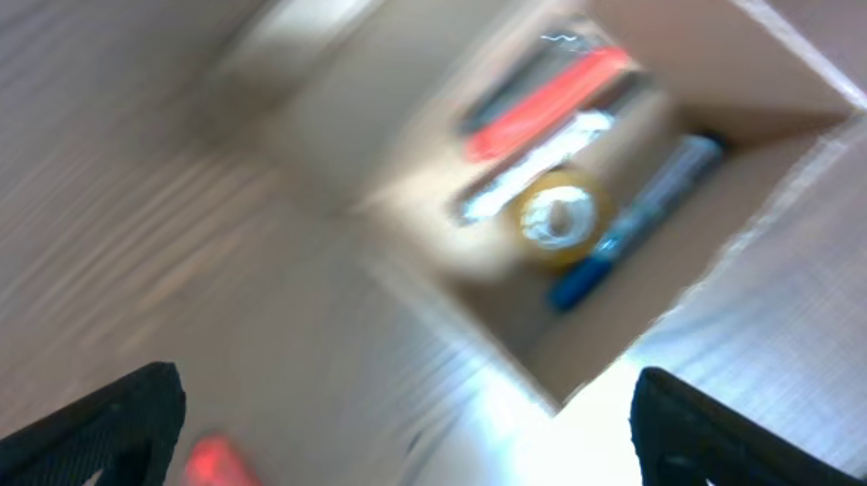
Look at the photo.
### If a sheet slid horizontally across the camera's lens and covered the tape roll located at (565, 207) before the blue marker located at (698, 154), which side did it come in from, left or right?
left

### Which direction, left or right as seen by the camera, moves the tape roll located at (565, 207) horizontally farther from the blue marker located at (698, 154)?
left

